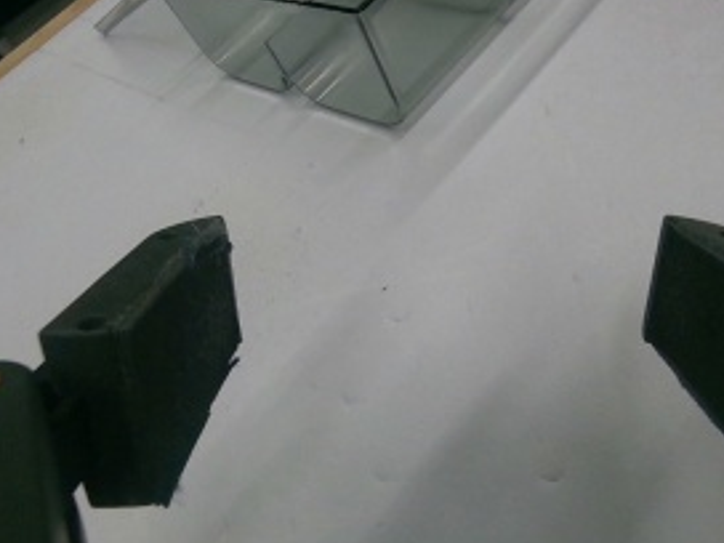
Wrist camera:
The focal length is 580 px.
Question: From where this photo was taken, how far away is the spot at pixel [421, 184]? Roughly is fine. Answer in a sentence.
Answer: The spot at pixel [421, 184] is at a depth of 7 in.

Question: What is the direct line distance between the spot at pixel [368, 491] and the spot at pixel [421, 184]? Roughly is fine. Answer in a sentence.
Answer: A straight line from the spot at pixel [368, 491] to the spot at pixel [421, 184] would be 4 in long.

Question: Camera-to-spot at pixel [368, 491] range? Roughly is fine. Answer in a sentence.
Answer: Seen from the camera, the spot at pixel [368, 491] lies at a depth of 5 in.

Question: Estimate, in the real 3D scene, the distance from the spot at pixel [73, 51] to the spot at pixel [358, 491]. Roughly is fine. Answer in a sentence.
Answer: The real-world distance between the spot at pixel [73, 51] and the spot at pixel [358, 491] is approximately 13 in.

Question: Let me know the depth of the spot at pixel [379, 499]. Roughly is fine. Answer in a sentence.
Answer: The estimated depth of the spot at pixel [379, 499] from the camera is 5 in.

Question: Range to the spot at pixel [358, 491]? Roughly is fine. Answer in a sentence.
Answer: The camera depth at the spot at pixel [358, 491] is 5 in.

